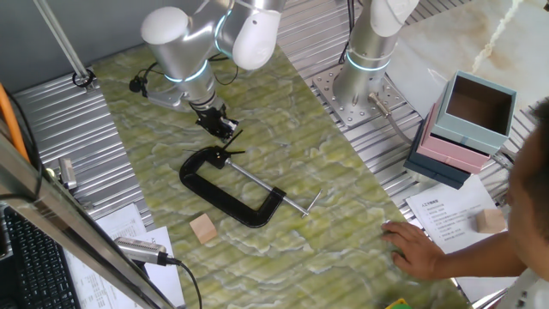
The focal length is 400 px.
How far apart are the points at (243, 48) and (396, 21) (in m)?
0.44
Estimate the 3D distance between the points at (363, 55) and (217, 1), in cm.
45.6
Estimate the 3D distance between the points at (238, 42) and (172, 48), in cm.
13.3
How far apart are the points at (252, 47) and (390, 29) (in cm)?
42.4
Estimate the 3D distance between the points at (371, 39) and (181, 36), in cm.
50.7
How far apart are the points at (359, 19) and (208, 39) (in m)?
0.44
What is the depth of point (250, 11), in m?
0.73
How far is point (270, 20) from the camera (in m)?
0.75
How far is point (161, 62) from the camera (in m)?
0.81
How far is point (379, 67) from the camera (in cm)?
111.5
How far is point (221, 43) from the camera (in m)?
0.78
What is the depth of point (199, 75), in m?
0.86
